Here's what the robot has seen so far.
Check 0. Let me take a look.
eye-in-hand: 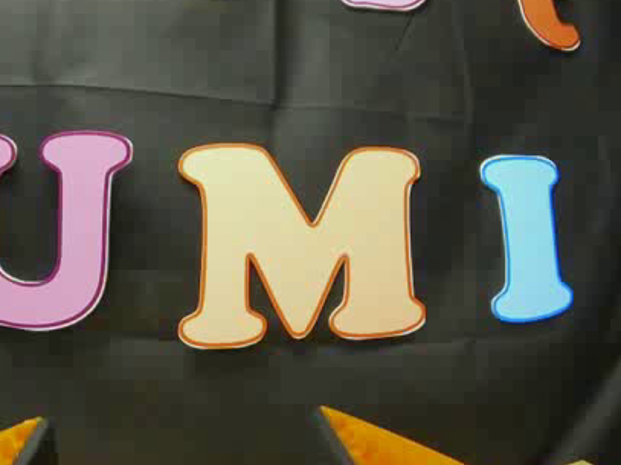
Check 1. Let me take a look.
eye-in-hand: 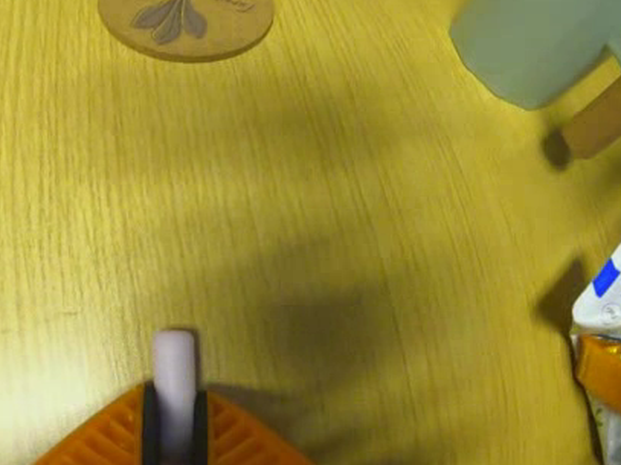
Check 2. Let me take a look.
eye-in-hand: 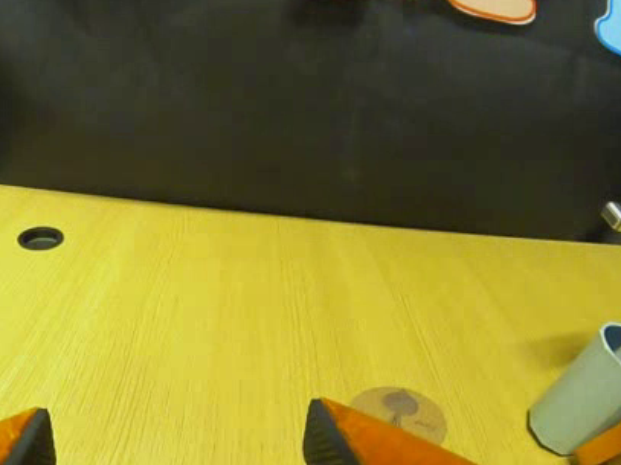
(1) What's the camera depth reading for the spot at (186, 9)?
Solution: 48.0 centimeters.
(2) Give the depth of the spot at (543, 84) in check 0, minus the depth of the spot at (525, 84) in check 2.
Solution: 13.3 centimeters.
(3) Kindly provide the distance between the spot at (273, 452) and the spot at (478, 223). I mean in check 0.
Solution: 46.6 centimeters.
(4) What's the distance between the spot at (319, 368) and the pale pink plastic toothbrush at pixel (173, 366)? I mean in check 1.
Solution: 5.1 centimeters.
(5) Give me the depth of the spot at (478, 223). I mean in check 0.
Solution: 70.8 centimeters.
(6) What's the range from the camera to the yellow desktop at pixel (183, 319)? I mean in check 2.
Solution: 43.2 centimeters.
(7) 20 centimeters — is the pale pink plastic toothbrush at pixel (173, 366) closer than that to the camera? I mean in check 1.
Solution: Yep.
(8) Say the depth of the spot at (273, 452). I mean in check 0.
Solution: 60.6 centimeters.
